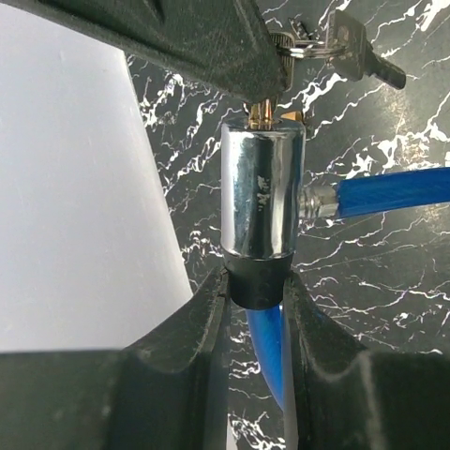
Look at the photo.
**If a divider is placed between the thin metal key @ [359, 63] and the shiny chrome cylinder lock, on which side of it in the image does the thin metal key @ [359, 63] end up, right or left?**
right

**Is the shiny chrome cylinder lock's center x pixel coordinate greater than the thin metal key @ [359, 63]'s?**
no

